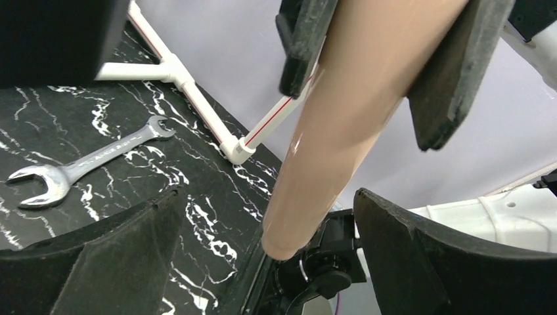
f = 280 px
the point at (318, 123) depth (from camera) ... 4.2 inches
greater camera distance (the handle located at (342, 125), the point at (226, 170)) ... The point at (226, 170)
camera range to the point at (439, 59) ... 3.2 inches
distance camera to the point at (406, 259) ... 3.6 inches
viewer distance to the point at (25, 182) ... 11.0 inches
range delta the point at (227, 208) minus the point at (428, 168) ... -5.0 inches
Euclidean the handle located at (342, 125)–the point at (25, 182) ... 12.9 inches
